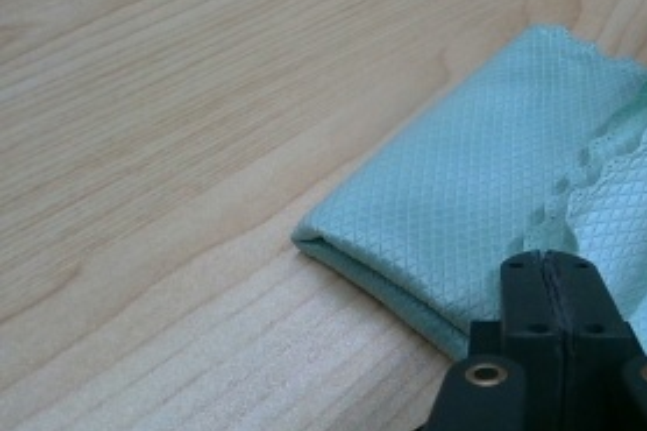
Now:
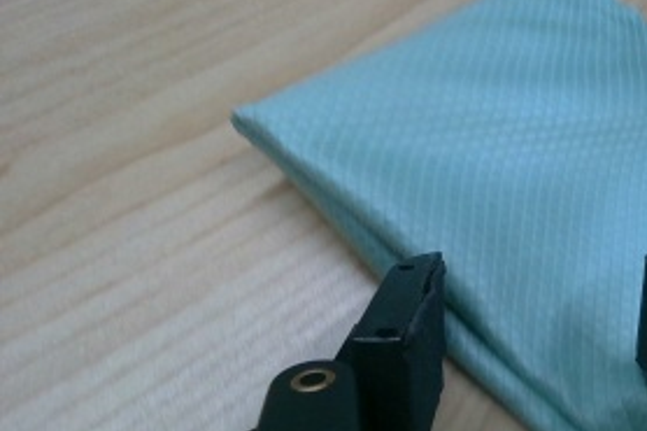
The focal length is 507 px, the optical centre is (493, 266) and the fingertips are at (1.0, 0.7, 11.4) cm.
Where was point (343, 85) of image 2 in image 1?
[378, 171]
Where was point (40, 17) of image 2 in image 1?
[90, 120]
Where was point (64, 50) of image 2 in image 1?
[116, 150]
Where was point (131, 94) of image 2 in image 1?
[187, 190]
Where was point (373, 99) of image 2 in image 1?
[401, 178]
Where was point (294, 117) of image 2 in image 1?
[341, 213]
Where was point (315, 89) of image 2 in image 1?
[356, 181]
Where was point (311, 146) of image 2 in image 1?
[356, 230]
